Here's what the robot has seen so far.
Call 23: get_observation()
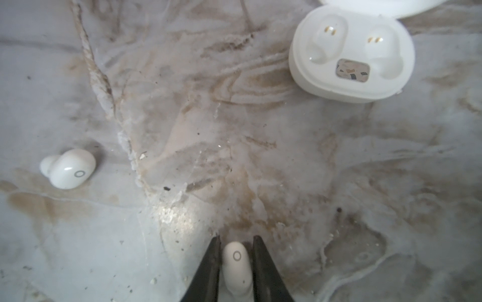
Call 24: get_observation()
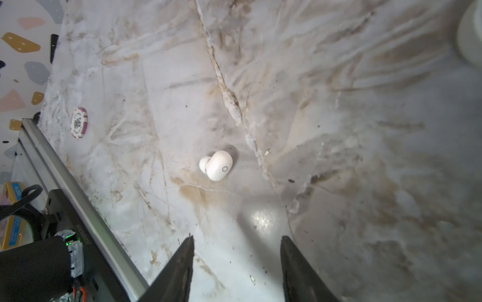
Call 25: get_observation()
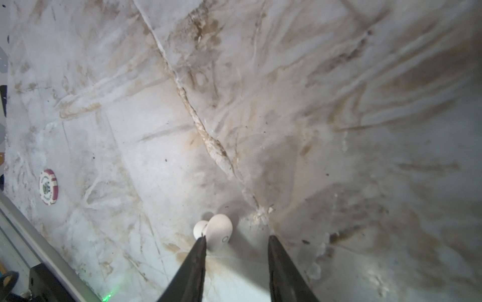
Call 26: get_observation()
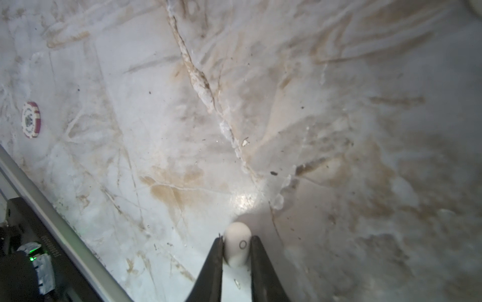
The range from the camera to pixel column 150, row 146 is 5.0 inches.
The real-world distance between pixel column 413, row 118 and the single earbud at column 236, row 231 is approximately 3.7 inches.
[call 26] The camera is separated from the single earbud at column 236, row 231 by 3.6 inches.
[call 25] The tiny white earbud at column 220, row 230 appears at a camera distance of 3.9 inches.
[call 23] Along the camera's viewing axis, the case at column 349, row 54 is 3.3 inches out.
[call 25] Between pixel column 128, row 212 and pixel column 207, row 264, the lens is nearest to pixel column 207, row 264.
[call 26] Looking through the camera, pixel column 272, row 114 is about 3.6 inches away.
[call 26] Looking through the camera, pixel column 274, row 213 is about 3.7 inches away.
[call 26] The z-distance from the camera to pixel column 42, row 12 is 7.2 inches.
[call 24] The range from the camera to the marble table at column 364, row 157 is 3.6 inches.
